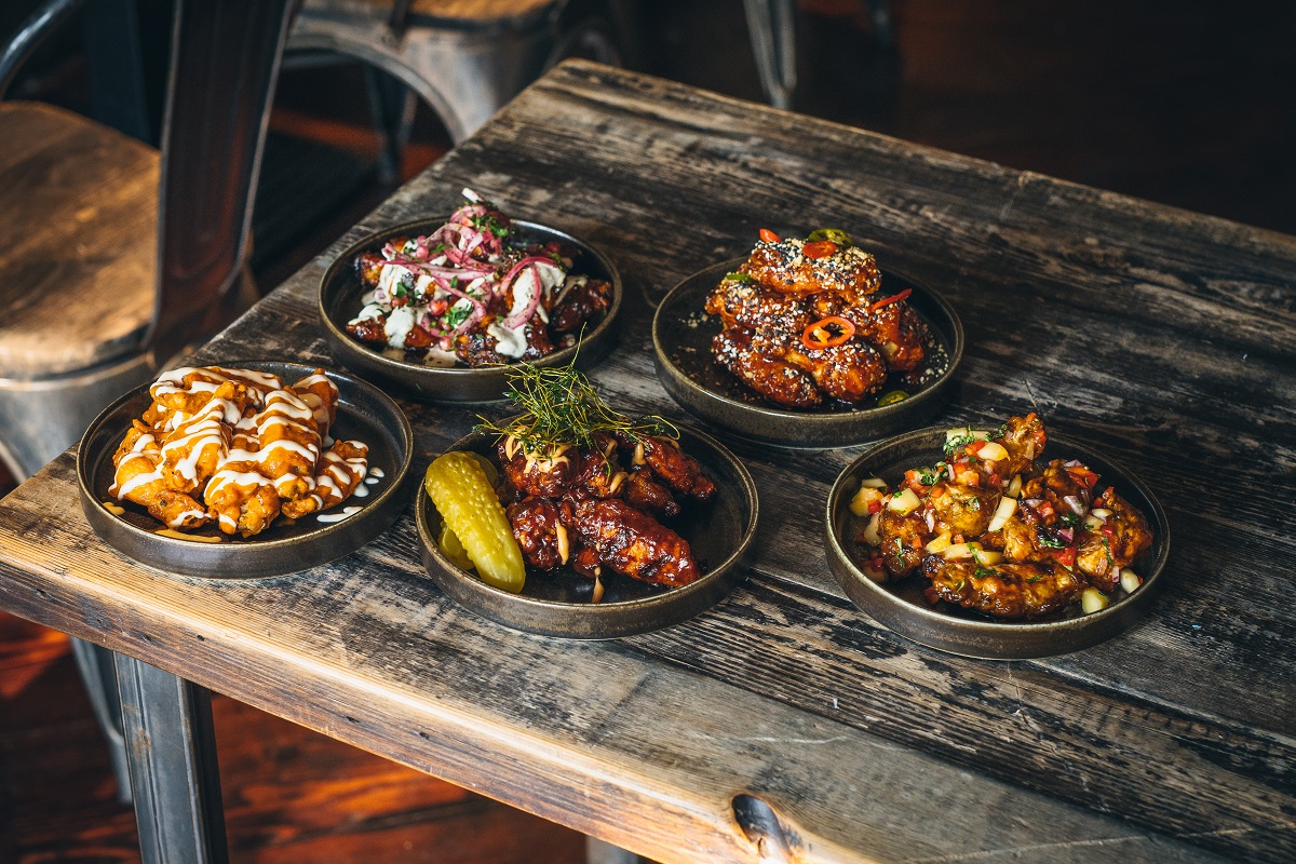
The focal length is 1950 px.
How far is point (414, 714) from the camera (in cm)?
107.7
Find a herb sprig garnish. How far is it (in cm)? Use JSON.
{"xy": [565, 410], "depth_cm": 117.6}
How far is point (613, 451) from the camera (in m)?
1.18
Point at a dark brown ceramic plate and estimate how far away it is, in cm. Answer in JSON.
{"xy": [963, 622], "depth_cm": 108.1}
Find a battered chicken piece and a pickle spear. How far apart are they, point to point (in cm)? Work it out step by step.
Battered chicken piece: pixel (1003, 585), depth: about 110.9 cm
Pickle spear: pixel (475, 518), depth: about 112.2 cm
Offset in the image plane: about 30.4 cm
Depth offset = 112.2 - 110.9 = 1.3 cm
Total distance = sqrt(offset in the image plane^2 + depth offset^2) = sqrt(30.4^2 + 1.3^2) = 30.4 cm
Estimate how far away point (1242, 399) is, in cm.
131.3
